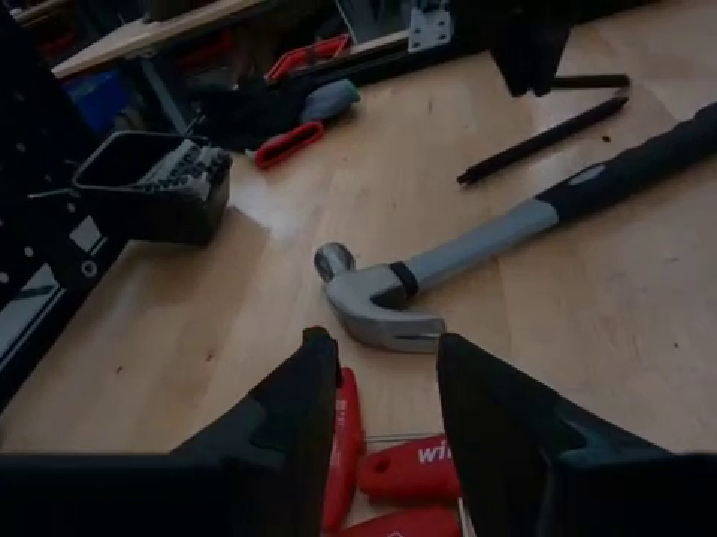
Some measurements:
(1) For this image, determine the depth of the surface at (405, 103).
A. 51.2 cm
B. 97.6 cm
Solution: A.
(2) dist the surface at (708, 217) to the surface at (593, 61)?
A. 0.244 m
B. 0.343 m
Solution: A.
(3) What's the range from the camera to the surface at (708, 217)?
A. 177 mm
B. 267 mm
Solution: B.
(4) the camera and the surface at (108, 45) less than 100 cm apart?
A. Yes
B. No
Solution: B.
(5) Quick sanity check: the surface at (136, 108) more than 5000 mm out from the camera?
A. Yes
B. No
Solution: B.
